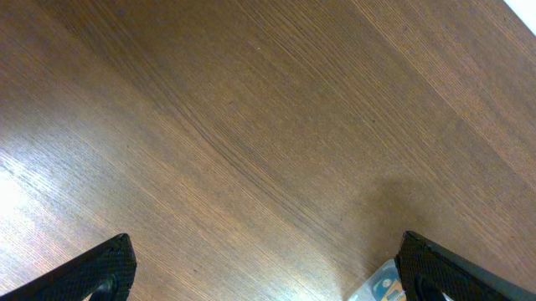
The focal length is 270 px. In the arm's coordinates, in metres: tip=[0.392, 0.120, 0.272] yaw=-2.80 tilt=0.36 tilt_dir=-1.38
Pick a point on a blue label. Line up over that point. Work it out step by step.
Blue label: pixel (381, 287)
Where the gripper would land: (256, 155)
Offset right in the image ≈ 0.178 m
Offset up in the image ≈ -0.187 m
Image right, in the arm's axes = (cos(yaw), sin(yaw)) = (cos(-2.80), sin(-2.80)) = (-0.942, -0.335)
Image up, in the arm's axes = (-sin(yaw), cos(yaw)) = (0.335, -0.942)
Move = offset right × image right + offset up × image up = 0.178 × (-0.942, -0.335) + (-0.187) × (0.335, -0.942) = (-0.230, 0.117) m
New position = tip + move = (0.392, 0.120) + (-0.230, 0.117) = (0.162, 0.237) m
Distance to move = √((-0.230)² + 0.117²) = 0.258 m
Lined up before moving (within 0.02 m)? 0.258 ≥ 0.02, so no
